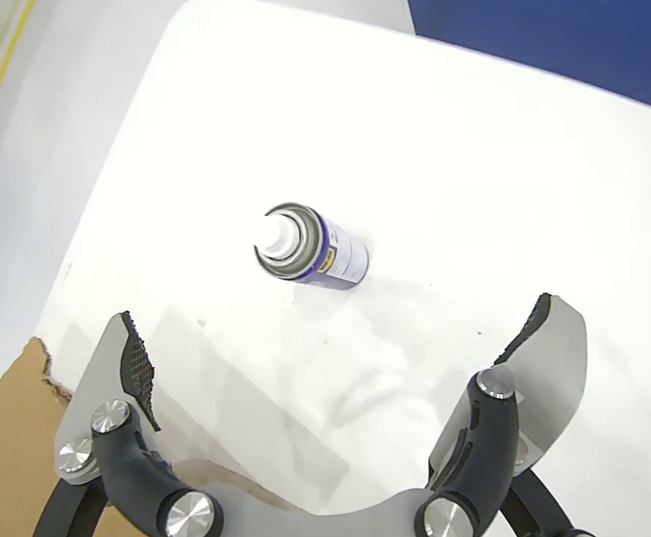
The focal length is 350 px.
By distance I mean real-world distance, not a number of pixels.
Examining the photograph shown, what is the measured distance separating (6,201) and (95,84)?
0.79 metres

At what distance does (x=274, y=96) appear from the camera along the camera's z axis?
33.8cm

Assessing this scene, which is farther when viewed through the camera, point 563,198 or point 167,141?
point 167,141

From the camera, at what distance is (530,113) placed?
9.68 inches

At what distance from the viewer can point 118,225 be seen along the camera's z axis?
1.304 ft

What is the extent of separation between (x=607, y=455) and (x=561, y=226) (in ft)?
0.48

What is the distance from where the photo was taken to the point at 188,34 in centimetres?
39.6

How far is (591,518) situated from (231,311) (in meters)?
0.30

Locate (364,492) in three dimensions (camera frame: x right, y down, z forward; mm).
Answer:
(26, 169, 255)

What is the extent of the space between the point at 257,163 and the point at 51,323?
323mm

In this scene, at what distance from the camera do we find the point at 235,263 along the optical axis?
1.081 ft

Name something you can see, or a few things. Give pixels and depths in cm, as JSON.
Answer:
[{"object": "white nozzle", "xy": [277, 237], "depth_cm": 18.9}]

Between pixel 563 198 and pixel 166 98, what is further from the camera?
pixel 166 98

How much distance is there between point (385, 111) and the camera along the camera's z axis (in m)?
0.29

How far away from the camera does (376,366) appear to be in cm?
26.5

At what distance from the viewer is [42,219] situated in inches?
64.73

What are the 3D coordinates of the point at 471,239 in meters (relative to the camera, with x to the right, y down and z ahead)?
(0.101, -0.019, 0.251)
